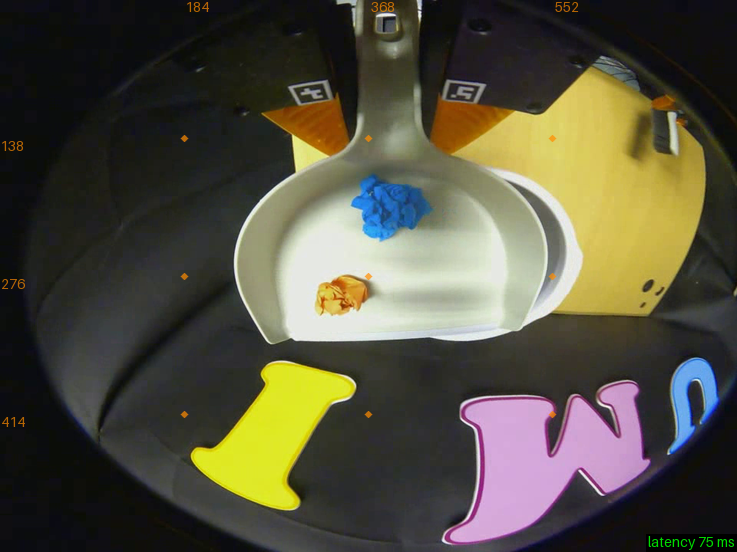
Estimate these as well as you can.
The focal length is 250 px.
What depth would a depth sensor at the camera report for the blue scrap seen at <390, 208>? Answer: 0.15 metres.
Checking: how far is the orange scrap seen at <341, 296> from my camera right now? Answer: The orange scrap seen at <341, 296> sits about 0.17 metres away.
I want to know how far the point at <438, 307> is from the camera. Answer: 0.17 metres, roughly.
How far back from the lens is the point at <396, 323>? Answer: I'd say 0.17 metres.
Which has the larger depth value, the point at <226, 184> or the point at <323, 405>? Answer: The point at <226, 184> is the more distant one.
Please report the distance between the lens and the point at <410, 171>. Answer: 0.14 metres.
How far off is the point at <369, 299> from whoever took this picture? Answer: Estimated at 0.18 metres.
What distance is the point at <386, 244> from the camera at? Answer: Looks like 0.16 metres.
